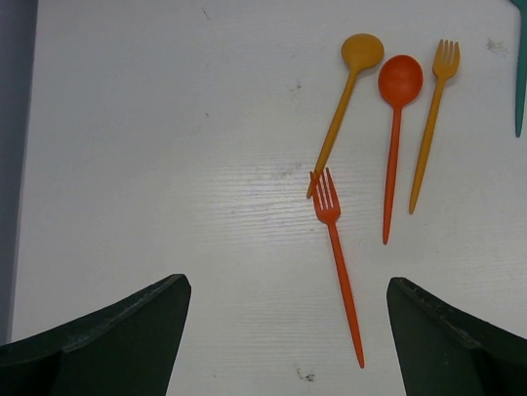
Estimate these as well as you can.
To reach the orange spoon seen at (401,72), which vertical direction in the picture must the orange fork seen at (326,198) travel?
Up.
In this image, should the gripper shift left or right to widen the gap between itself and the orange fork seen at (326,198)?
Left.
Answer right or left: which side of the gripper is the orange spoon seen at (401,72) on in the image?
Right.
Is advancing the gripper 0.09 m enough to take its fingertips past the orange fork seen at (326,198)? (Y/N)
N.
